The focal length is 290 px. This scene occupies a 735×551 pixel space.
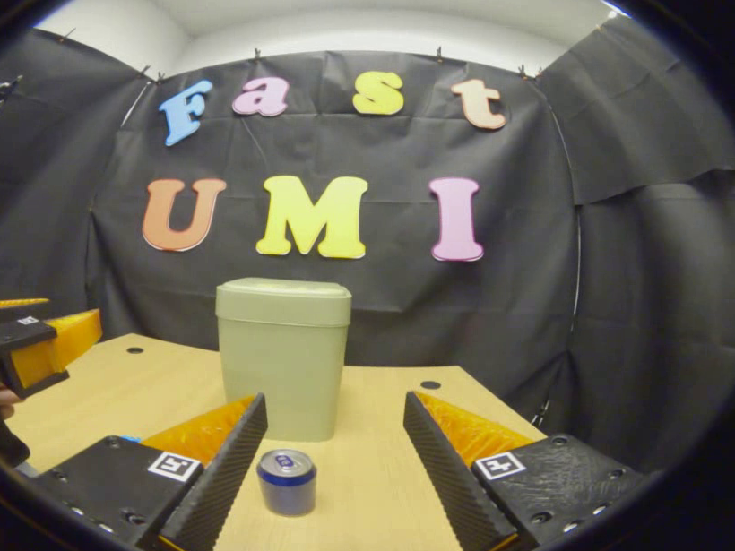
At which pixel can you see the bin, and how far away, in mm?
[284,355], 380 mm

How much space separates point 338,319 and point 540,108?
3.947ft

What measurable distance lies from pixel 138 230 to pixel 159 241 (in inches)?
4.76

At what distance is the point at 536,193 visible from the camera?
0.836 metres

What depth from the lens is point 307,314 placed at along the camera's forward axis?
15.00 inches

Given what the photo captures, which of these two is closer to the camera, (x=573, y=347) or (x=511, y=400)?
(x=573, y=347)

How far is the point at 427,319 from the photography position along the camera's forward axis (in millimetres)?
879

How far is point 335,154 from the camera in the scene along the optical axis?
0.907 meters

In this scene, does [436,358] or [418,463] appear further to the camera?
[436,358]

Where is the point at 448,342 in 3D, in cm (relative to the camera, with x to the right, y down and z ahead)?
(26.6, 24.5, 87.8)

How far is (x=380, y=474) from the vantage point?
33.6 centimetres

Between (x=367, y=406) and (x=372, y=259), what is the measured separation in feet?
1.645

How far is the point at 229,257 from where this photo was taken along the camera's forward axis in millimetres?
855

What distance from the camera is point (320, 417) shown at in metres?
0.406

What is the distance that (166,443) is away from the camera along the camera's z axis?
6.8cm

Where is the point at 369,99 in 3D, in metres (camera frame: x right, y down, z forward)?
(0.029, -0.758, 0.891)

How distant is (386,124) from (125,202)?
1050 millimetres

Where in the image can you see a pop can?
[287, 481]
